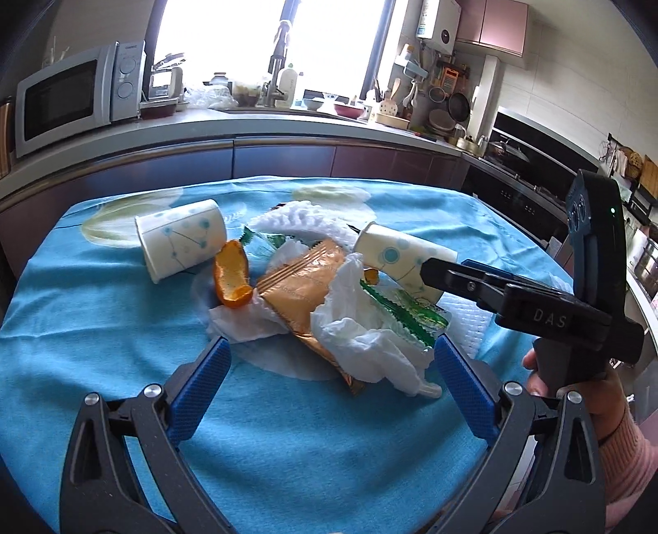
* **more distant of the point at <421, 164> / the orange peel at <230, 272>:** the point at <421, 164>
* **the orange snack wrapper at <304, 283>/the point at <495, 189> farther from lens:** the point at <495, 189>
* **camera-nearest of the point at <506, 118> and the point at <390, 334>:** the point at <390, 334>
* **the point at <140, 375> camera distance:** 4.7 inches
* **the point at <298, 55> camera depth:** 40.7 inches
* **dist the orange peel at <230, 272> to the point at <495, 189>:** 62.2 inches
